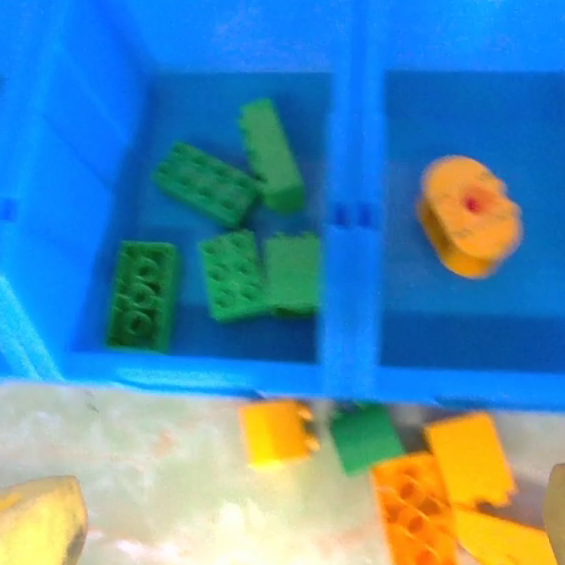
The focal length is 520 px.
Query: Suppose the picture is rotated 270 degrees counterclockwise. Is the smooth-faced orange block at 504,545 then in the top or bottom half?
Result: bottom
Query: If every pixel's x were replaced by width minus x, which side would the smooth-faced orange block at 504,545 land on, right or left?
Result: left
